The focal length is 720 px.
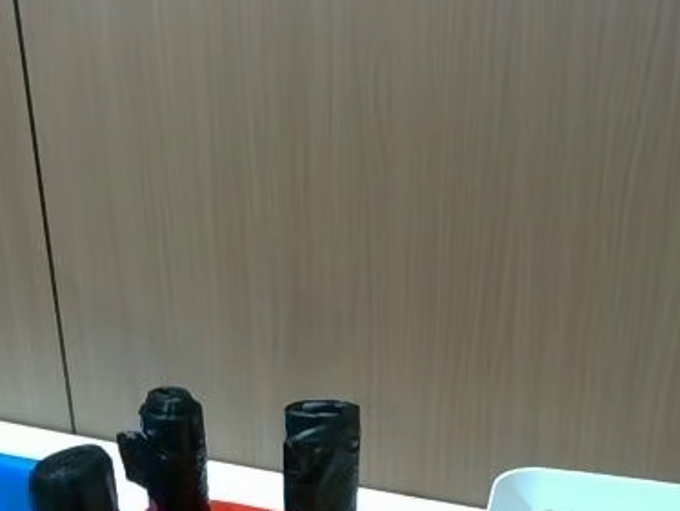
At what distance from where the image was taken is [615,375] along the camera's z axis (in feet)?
1.783

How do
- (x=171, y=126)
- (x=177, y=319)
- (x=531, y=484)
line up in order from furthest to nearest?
(x=177, y=319) > (x=171, y=126) > (x=531, y=484)

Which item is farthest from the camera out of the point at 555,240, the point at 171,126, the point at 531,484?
the point at 171,126

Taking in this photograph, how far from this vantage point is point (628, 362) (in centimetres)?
53.8

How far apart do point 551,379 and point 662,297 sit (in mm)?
106

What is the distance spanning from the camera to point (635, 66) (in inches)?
19.49

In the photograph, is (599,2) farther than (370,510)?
No

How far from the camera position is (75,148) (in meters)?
0.671

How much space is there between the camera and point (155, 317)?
681 millimetres

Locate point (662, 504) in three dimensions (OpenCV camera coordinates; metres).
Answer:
(0.199, 0.154, 0.421)

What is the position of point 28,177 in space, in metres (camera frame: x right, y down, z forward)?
(-0.294, -0.072, 0.694)

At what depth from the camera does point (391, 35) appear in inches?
21.65

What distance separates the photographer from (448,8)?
0.531m

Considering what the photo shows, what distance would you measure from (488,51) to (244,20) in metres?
0.196

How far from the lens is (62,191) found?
686mm

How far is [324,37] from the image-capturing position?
22.38 inches

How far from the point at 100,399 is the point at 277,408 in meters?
0.197

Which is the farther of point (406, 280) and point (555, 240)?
point (406, 280)

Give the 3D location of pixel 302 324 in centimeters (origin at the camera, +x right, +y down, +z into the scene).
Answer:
(-3.2, 6.2, 62.9)

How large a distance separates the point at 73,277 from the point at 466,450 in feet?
1.335

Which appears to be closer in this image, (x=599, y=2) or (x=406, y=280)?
(x=599, y=2)

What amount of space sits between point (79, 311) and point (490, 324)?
402mm

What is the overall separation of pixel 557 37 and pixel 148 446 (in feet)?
1.276
